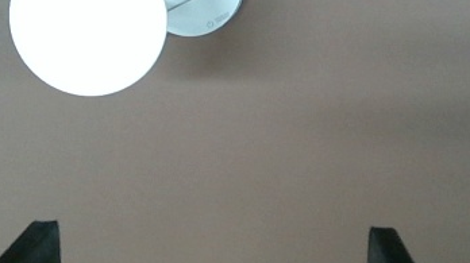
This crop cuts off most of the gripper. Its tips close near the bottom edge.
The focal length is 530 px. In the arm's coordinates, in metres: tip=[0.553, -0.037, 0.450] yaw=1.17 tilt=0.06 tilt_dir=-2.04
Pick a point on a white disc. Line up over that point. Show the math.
White disc: at (88, 16)
Spot straight below the gripper: (261, 79)
Error right in the image ≈ -0.121 m
Error up in the image ≈ 0.078 m
Image right, in the arm's axes = (cos(yaw), sin(yaw)) = (cos(1.17), sin(1.17)) = (0.390, 0.921)
Image up, in the arm's axes = (-sin(yaw), cos(yaw)) = (-0.921, 0.390)
Move = error right * image right + error up * image up = -0.121 * (0.390, 0.921) + 0.078 * (-0.921, 0.390) = (-0.119, -0.081) m
New position = tip + move = (0.553, -0.037) + (-0.119, -0.081) = (0.434, -0.118) m
Length of the move = sqrt((-0.119)^2 + (-0.081)^2) = 0.144 m
Lined up before moving (within 0.02 m)? 0.144 >= 0.02, so no
